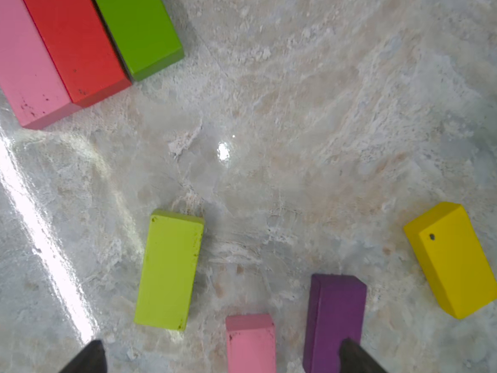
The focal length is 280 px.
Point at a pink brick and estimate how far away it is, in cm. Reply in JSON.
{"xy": [251, 372], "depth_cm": 16.9}
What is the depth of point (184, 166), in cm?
16.7
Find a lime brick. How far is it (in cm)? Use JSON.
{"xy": [169, 268], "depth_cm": 15.8}
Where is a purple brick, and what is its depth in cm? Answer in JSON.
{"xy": [334, 325], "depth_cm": 17.0}
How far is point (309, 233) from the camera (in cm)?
17.7
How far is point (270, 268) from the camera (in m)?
0.178
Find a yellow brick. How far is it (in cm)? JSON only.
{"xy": [452, 260], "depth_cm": 17.0}
